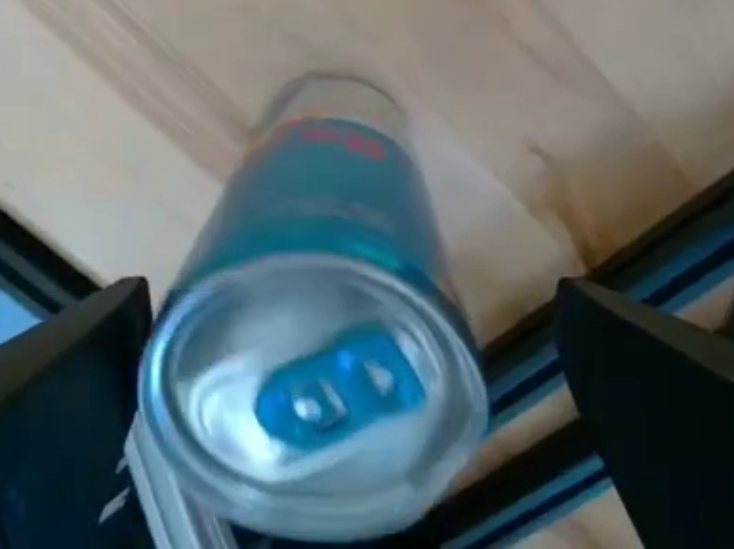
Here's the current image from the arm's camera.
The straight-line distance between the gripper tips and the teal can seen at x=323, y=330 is 2.5 centimeters.
